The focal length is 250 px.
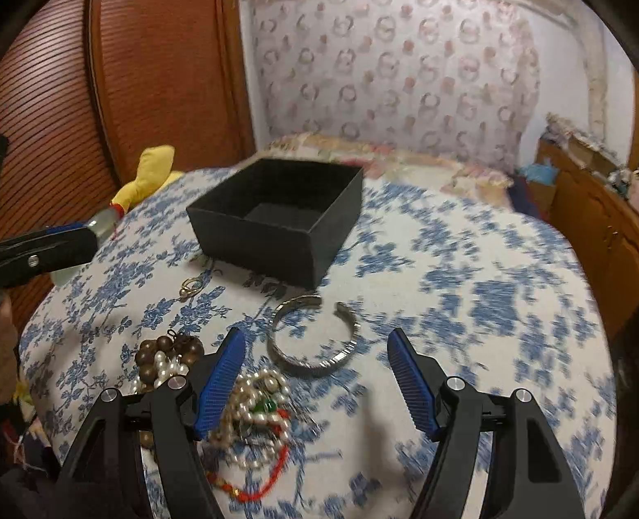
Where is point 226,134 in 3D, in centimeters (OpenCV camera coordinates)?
(-47.9, -65.8, 114.0)

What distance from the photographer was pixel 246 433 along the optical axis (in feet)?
0.368

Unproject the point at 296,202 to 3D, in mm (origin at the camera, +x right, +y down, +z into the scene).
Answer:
(-27, -68, 295)

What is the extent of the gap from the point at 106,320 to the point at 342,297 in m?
0.233

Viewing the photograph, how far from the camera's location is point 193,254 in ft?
0.803

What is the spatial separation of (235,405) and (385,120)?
209.0 centimetres

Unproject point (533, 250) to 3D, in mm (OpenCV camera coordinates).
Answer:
(254, -14, 220)

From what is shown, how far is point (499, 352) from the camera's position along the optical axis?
0.464ft

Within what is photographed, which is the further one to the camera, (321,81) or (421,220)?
(321,81)

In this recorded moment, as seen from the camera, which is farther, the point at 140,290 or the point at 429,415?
the point at 140,290

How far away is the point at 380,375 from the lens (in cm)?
14.3

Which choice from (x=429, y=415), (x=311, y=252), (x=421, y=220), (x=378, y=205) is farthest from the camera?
(x=378, y=205)

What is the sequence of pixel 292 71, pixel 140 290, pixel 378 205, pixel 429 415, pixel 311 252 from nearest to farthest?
pixel 429 415
pixel 311 252
pixel 140 290
pixel 378 205
pixel 292 71

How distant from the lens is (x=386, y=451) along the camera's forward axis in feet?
0.349

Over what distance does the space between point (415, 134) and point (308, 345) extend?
2037 mm

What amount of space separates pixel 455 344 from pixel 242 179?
260 mm

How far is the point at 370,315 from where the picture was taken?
0.585ft

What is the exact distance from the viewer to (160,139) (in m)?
0.771

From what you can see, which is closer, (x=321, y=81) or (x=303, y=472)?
(x=303, y=472)

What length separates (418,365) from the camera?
8.4 centimetres

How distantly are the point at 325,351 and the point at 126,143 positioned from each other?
95.4cm

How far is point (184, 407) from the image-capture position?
0.062 metres

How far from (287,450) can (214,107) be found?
132.8 cm
